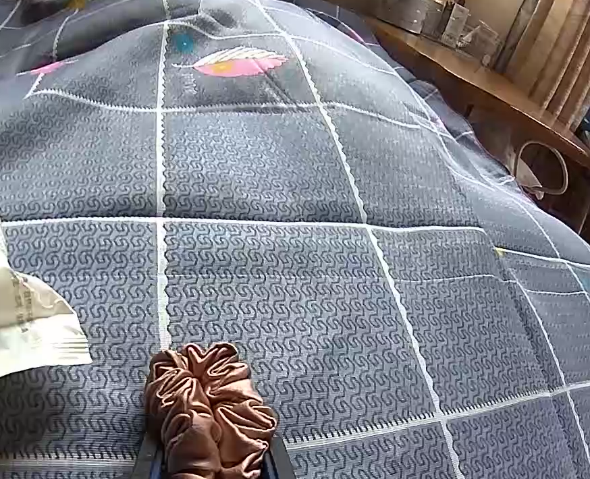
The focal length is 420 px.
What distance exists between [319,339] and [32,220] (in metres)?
0.133

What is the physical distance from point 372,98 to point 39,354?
290 millimetres

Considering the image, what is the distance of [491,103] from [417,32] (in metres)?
0.446

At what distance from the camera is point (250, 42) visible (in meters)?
0.314

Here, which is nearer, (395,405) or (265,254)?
(395,405)

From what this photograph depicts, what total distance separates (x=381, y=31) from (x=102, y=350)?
865 millimetres

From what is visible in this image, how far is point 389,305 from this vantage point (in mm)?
183

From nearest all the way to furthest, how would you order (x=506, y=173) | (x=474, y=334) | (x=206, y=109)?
(x=474, y=334), (x=206, y=109), (x=506, y=173)

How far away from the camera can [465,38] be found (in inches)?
40.71

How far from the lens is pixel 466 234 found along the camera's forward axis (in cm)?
24.0

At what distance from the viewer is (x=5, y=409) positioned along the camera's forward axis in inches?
3.82

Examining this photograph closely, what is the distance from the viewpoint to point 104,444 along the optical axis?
102 mm

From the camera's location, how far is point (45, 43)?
32.3 cm

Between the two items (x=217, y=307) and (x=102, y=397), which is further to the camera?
(x=217, y=307)

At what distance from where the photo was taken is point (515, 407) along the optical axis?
0.166 metres

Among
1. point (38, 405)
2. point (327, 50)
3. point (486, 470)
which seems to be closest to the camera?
point (38, 405)

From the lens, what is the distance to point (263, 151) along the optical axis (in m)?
0.236

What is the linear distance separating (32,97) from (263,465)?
0.237 metres

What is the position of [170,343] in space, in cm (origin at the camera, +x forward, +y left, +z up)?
(13.6, 4.3, -3.6)

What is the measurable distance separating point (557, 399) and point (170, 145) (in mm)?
251

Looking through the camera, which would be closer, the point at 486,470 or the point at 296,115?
the point at 486,470

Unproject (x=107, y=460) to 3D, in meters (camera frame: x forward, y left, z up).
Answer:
(0.099, 0.054, -0.063)

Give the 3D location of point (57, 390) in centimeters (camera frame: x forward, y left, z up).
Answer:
(10.8, 7.5, -4.6)
